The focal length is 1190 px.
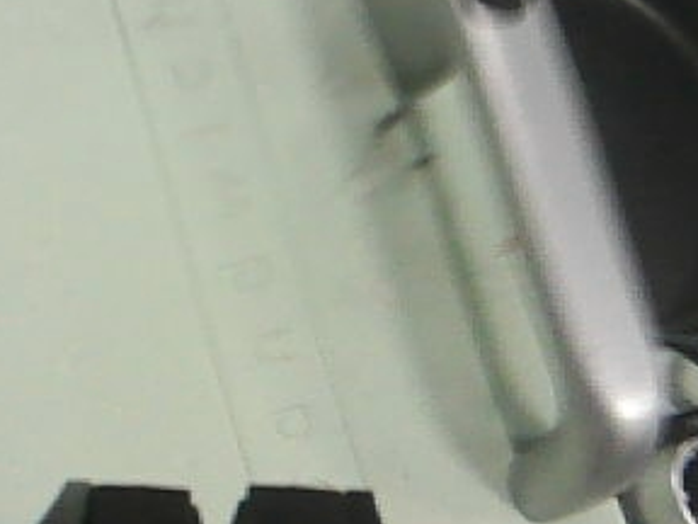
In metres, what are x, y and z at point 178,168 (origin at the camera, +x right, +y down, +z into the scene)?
(-0.039, -0.022, 0.273)

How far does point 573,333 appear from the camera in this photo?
0.844ft

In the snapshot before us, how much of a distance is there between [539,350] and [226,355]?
75 mm

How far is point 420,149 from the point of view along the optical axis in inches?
11.91

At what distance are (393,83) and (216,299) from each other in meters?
0.08

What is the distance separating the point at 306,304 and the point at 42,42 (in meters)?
0.09

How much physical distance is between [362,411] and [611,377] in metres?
0.05

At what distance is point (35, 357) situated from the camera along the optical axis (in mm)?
244

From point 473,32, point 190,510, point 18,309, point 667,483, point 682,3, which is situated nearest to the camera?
point 190,510

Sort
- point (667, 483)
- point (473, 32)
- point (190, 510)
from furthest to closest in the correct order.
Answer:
point (667, 483), point (473, 32), point (190, 510)

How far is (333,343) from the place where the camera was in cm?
27.4

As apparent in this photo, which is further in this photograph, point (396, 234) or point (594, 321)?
point (396, 234)

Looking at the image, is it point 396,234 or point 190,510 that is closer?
point 190,510

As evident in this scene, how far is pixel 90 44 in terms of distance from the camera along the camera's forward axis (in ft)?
0.90

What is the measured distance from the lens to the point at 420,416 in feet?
0.91

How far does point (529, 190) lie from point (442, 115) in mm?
48

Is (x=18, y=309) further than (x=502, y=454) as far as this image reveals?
No

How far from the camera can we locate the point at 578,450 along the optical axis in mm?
263

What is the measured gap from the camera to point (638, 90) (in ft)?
1.46

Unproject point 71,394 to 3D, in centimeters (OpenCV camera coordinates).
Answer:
(-5.8, 2.8, 24.4)

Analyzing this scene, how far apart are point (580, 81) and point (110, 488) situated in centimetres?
34.9

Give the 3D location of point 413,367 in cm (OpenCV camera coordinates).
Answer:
(1.5, 2.5, 28.1)

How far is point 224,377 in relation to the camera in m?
0.26
